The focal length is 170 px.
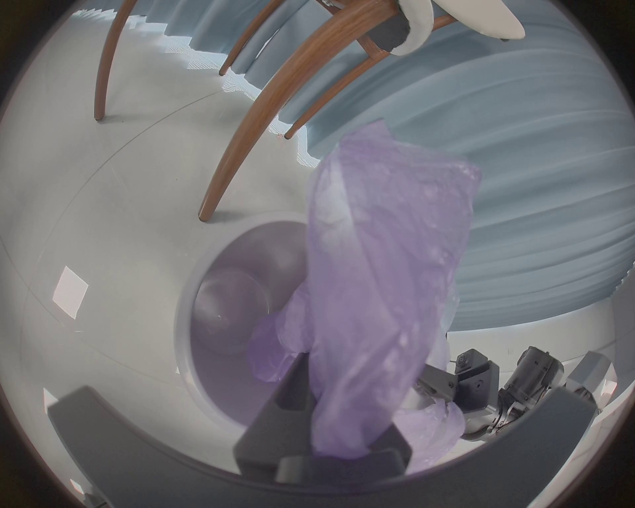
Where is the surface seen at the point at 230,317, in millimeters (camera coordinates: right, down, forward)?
(-177, 128, 318)

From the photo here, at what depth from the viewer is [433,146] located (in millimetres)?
411

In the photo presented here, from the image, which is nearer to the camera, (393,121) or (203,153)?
(203,153)

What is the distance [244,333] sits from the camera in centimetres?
33.1

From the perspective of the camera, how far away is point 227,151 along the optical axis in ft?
0.583

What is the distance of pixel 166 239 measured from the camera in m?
0.255

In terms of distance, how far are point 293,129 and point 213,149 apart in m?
0.288

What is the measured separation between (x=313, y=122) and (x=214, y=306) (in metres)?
0.673

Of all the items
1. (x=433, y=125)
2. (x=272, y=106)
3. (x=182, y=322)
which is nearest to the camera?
(x=182, y=322)

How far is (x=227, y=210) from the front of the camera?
1.166 feet

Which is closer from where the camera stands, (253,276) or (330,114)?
(253,276)

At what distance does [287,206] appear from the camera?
1.586 feet

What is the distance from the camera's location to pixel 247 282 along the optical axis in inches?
13.89

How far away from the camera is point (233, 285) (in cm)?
33.4

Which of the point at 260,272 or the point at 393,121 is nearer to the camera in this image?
the point at 260,272

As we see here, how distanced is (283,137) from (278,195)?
24.8 centimetres

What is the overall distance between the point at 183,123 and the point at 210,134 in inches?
3.07

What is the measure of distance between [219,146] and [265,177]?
0.150 m

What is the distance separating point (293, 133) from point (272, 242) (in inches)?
19.74

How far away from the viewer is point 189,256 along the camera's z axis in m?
0.283

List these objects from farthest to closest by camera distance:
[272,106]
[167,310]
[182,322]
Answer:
[167,310], [272,106], [182,322]

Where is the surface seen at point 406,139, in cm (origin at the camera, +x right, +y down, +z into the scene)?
(29.4, -37.9, 45.9)

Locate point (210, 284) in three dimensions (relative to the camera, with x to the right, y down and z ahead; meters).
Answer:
(-0.211, 0.058, 0.302)
